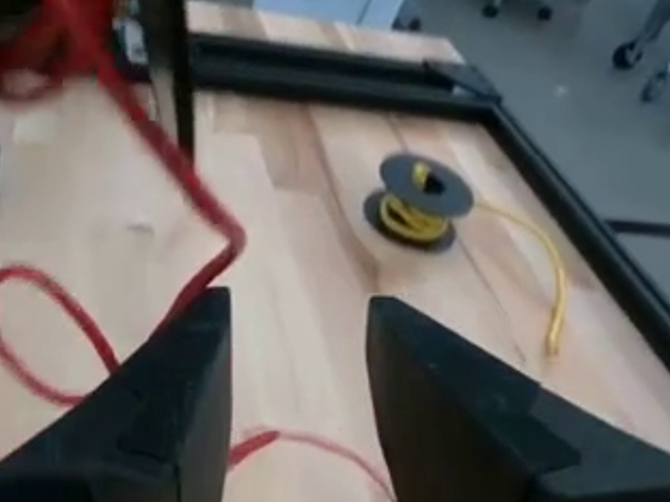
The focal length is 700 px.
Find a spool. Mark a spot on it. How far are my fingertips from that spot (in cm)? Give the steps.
Where the fingertips would meet: at (306, 321), depth ≈ 10.9 cm
Spool: at (423, 197), depth ≈ 46.7 cm
Forward = object depth − fingertip depth = 46.7 − 10.9 = 35.8 cm
Right of the fingertips ≈ 11.3 cm
Down from the fingertips ≈ -2.2 cm
Distance = √(forward² + right² + down²) = √(35.8² + 11.3² + (-2.2)²) = 37.6 cm
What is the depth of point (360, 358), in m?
0.38
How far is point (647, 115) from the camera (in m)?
2.77
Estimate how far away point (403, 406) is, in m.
0.09
